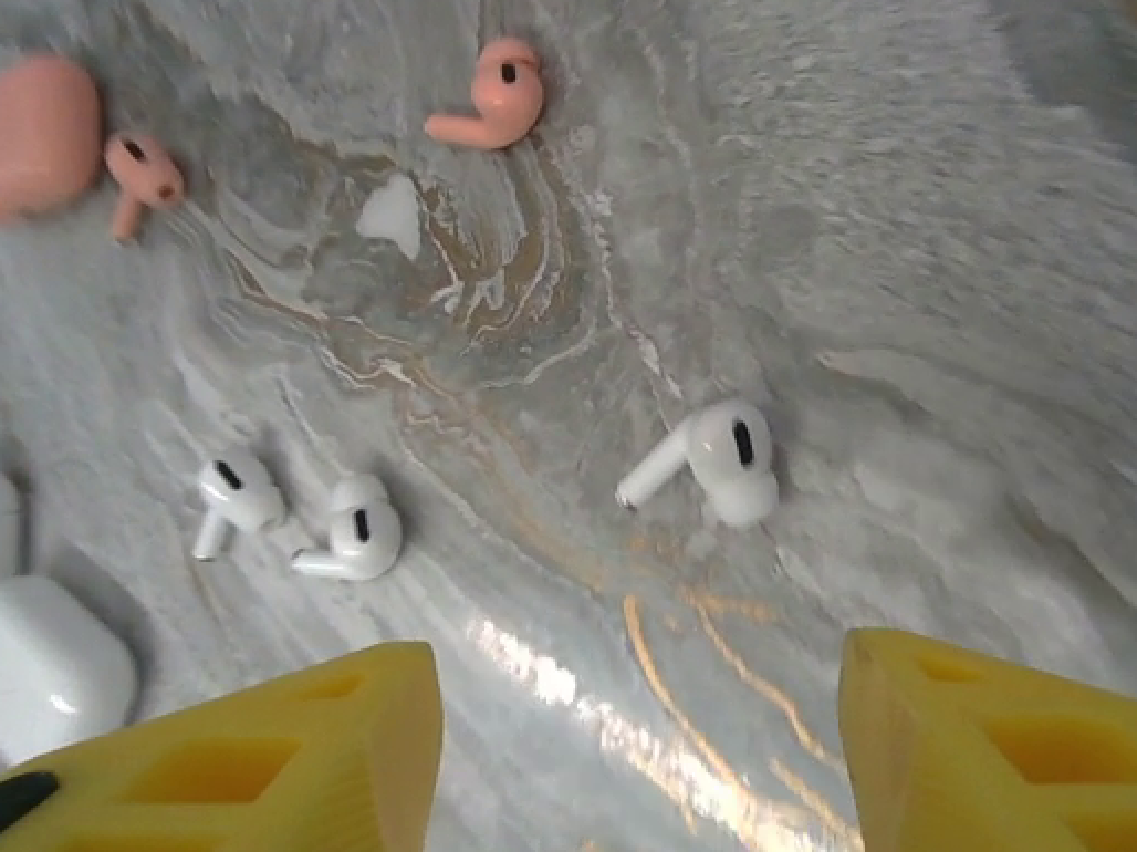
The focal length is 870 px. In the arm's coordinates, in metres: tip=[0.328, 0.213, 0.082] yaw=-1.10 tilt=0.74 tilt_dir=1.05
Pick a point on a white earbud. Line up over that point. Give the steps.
White earbud: pixel (715, 463)
Spot straight below the gripper: (810, 595)
Offset right in the picture ≈ -0.011 m
Offset up in the picture ≈ 0.022 m
Picture right, in the arm's axes = (cos(yaw), sin(yaw)) = (cos(-1.10), sin(-1.10)) = (0.454, -0.891)
Picture up, in the arm's axes = (-sin(yaw), cos(yaw)) = (0.891, 0.454)
Move = offset right × picture right + offset up × picture up = -0.011 × (0.454, -0.891) + 0.022 × (0.891, 0.454) = (0.015, 0.020) m
Target = tip + move = (0.328, 0.213) + (0.015, 0.020) = (0.343, 0.233) m
Distance to move = √(0.015² + 0.020²) = 0.025 m
Lined up before moving (within 0.02 m)? 0.025 ≥ 0.02, so no
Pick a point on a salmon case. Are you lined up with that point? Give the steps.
Salmon case: pixel (23, 138)
Spot straight below the gripper: (810, 595)
Offset right in the picture ≈ -0.223 m
Offset up in the picture ≈ 0.120 m
Picture right, in the arm's axes = (cos(yaw), sin(yaw)) = (cos(-1.10), sin(-1.10)) = (0.454, -0.891)
Picture up, in the arm's axes = (-sin(yaw), cos(yaw)) = (0.891, 0.454)
Move = offset right × picture right + offset up × picture up = -0.223 × (0.454, -0.891) + 0.120 × (0.891, 0.454) = (0.006, 0.253) m
Target = tip + move = (0.328, 0.213) + (0.006, 0.253) = (0.334, 0.466) m
Distance to move = √(0.006² + 0.253²) = 0.253 m
Lined up (within 0.02 m)? 0.253 ≥ 0.02, so no
